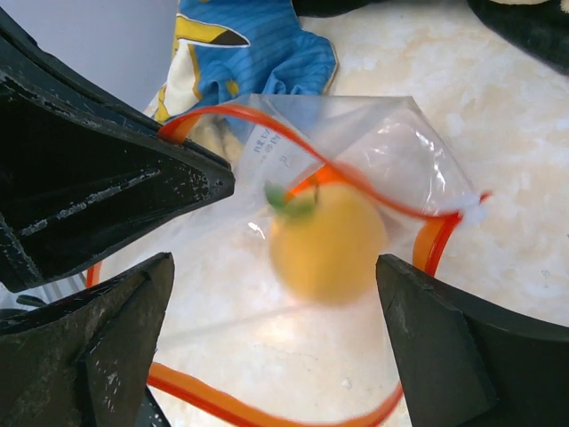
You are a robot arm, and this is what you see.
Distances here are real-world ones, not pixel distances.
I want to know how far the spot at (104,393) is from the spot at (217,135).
approx 38.1 centimetres
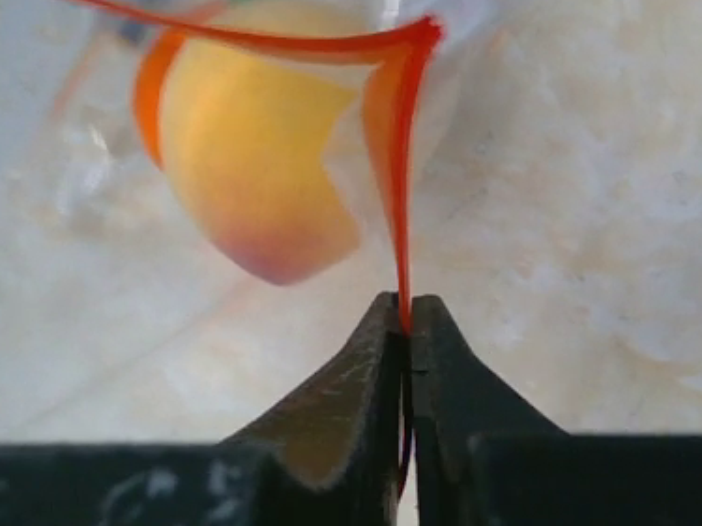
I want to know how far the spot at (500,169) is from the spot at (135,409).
approx 19.8 centimetres
